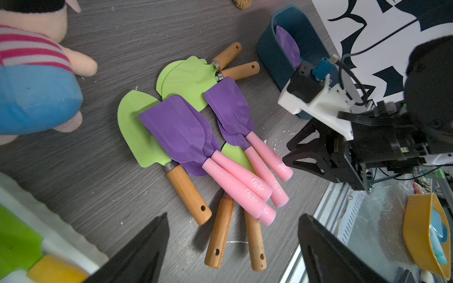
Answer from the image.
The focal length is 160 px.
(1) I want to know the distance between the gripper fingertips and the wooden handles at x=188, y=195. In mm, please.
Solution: 124 mm
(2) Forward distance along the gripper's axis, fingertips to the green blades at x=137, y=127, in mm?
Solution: 122 mm
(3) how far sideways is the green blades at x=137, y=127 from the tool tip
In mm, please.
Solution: 119 mm left
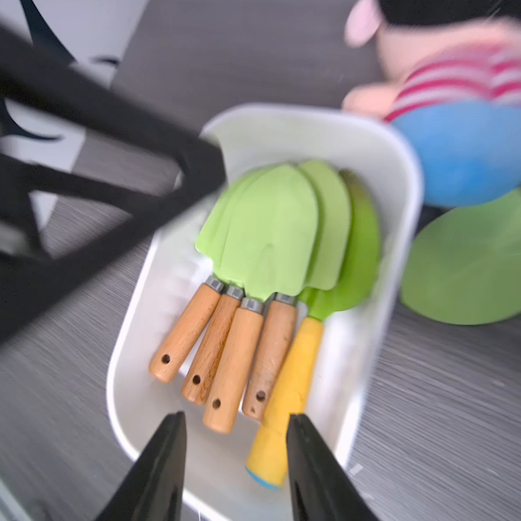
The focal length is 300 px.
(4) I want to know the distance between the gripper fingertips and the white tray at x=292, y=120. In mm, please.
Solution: 187 mm
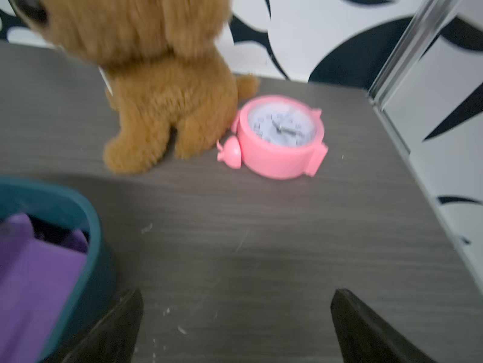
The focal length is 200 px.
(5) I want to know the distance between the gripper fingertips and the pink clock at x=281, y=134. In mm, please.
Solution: 187 mm
